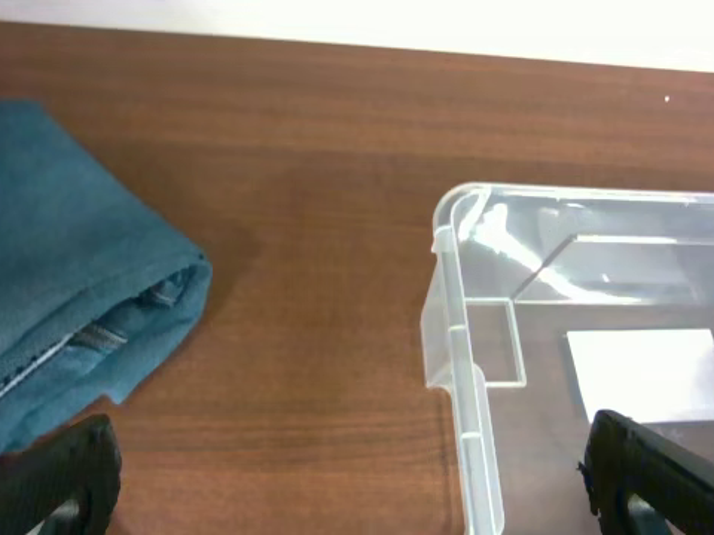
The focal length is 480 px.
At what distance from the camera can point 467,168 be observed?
461 mm

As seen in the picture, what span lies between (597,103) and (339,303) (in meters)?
0.368

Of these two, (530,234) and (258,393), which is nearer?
(530,234)

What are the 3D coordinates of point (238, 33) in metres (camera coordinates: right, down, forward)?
(-0.127, -0.251, 0.517)

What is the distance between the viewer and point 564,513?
0.327 metres

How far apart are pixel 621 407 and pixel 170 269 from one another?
0.343m

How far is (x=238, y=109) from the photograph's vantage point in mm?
471

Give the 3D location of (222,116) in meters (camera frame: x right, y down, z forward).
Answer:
(-0.129, -0.145, 0.464)

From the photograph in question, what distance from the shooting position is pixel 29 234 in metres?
0.327

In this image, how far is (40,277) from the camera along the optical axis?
12.16 inches

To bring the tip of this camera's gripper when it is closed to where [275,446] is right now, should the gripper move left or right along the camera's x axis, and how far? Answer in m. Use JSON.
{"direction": "left", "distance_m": 0.055}

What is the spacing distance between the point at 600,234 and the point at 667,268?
3.33 inches

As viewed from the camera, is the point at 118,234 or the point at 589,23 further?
the point at 589,23

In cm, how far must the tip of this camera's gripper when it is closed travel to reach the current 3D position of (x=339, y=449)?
25.7

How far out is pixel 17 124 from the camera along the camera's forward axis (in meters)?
0.378

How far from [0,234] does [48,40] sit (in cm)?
27.8

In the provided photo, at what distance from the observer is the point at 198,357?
0.356 meters

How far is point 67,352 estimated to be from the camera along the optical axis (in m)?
0.311

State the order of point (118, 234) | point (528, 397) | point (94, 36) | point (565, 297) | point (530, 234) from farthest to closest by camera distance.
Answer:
point (94, 36)
point (565, 297)
point (528, 397)
point (118, 234)
point (530, 234)

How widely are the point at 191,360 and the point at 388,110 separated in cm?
30.4

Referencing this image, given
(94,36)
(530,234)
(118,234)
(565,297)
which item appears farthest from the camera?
(94,36)

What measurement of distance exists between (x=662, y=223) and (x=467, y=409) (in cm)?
18.7

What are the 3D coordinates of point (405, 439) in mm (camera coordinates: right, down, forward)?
(34, 122, 342)

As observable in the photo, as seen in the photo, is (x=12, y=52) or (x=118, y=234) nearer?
(x=118, y=234)

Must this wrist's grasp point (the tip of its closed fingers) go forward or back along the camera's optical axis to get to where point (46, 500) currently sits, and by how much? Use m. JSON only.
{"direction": "back", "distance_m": 0.021}

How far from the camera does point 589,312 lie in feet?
1.296

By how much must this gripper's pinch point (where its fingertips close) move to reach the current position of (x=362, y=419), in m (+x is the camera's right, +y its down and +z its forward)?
(0.004, 0.075, 0.250)
